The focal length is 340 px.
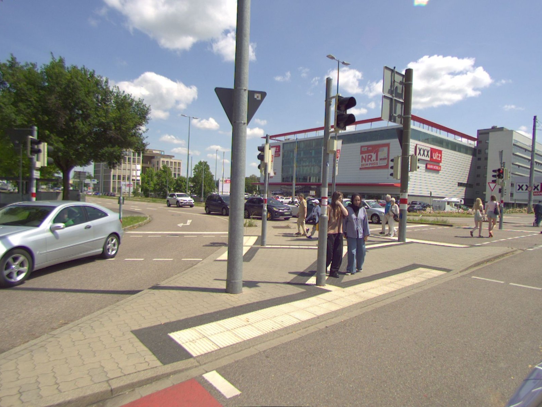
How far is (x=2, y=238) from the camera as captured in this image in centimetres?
568

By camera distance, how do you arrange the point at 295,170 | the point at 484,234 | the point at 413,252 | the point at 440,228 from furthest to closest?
the point at 295,170, the point at 440,228, the point at 484,234, the point at 413,252

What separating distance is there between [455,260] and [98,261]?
27.5ft

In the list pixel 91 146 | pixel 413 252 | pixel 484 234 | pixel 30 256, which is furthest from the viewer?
pixel 91 146

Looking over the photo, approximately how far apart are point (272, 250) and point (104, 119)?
18.7 meters

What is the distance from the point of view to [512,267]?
752cm

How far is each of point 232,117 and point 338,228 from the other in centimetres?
302

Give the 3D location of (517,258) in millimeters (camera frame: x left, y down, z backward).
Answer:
(-6346, 1364, -8600)

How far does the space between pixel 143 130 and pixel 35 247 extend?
24857 mm

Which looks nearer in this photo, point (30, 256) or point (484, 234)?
point (30, 256)

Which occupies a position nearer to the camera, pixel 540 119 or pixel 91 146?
pixel 91 146

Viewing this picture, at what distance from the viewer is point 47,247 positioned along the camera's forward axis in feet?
21.0

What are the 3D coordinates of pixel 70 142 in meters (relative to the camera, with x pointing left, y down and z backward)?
(14.04, -4.11, -23.72)

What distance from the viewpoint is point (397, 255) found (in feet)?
29.0

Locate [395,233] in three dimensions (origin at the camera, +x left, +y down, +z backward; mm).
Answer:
(-5413, 1248, -14521)

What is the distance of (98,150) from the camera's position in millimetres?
24015

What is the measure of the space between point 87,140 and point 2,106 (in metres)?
5.00

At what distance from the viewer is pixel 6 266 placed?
18.5 feet

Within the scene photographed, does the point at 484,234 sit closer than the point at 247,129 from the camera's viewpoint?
No

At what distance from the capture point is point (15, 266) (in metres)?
5.83

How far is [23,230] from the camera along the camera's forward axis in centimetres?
611

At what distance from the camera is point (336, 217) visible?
6.79 metres

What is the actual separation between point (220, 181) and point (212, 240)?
65.5 meters
